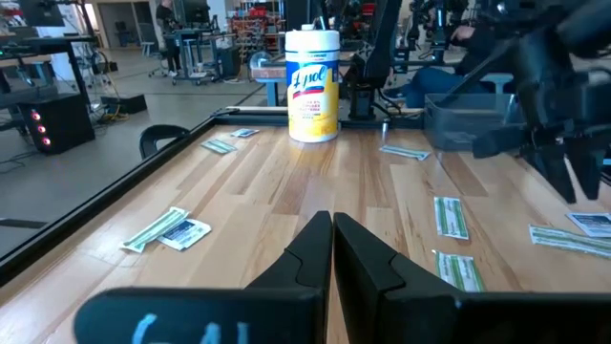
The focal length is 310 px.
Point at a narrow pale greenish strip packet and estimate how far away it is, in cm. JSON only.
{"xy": [456, 270], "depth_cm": 31.3}
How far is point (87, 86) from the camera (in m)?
3.657
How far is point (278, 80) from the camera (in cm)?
170.2
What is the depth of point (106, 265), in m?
0.335
